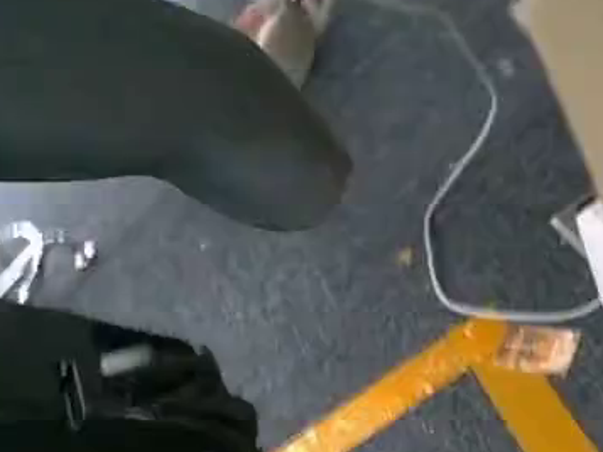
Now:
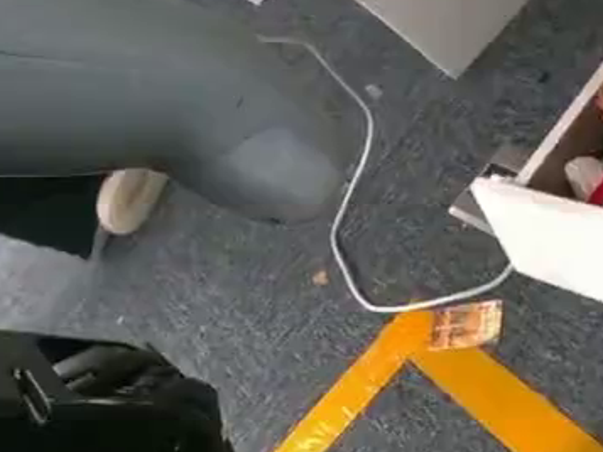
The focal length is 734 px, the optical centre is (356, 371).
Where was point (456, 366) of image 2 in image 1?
[517, 390]
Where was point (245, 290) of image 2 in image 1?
[329, 250]
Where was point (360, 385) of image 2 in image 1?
[417, 380]
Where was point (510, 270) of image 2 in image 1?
[597, 305]
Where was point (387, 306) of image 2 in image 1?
[463, 306]
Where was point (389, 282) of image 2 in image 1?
[471, 281]
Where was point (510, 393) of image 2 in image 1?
[563, 434]
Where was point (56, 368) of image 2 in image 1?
[104, 364]
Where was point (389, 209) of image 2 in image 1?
[490, 203]
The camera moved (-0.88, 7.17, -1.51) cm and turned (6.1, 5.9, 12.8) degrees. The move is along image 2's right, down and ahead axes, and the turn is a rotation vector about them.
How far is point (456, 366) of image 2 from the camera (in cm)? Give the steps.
Match in image 1: (517, 390)
Lens distortion: small
Without the rotation = (517, 390) rotated by (-6.1, -5.9, -12.8) degrees = (449, 440)
Parallax in y = 440 - 366 = 74 px
Pixels from centre = 440 - 371 = 69 px
Depth = (focal length * move down - pixels from centre * move ahead) / parallax = (734 * 7.17 - 69 * (-1.51)) / 74 = (5262.78 - (-104.19)) / 74 = 5366.97 / 74 = 72.5 cm
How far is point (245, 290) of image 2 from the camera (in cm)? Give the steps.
Match in image 1: (329, 250)
Lens distortion: small
Without the rotation = (329, 250) rotated by (-6.1, -5.9, -12.8) degrees = (236, 345)
Parallax in y = 345 - 290 = 55 px
Pixels from centre = 345 - 371 = -26 px
Depth = (focal length * move down - pixels from centre * move ahead) / parallax = (734 * 7.17 - (-26) * (-1.51)) / 55 = (5262.78 - 39.26) / 55 = 5223.52 / 55 = 95.0 cm
